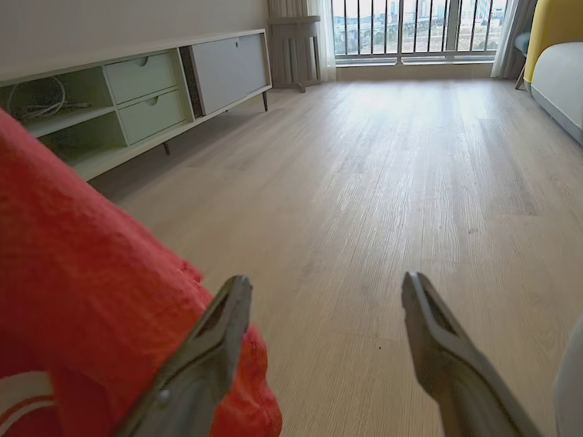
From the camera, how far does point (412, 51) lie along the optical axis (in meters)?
3.461

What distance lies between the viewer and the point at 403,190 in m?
1.374

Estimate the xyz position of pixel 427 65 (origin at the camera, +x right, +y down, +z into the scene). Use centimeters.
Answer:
(121.5, -136.2, 329.6)

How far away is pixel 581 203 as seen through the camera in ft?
3.736

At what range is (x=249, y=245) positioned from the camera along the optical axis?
1.155m

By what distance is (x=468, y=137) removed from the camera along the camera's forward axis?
181.8 cm

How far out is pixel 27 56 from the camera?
1.449m

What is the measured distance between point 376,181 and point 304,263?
590mm

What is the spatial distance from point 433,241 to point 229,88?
1.534 metres

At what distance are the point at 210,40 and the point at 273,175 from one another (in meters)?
0.841

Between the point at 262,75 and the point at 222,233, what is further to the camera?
the point at 262,75

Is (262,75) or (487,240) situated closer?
(487,240)

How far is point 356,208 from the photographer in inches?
50.82

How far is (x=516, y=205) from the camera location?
3.877 feet

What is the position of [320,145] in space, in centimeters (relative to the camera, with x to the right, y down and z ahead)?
(15.1, -36.9, 192.7)

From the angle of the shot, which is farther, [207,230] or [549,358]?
[207,230]

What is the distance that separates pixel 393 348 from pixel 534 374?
0.253 meters
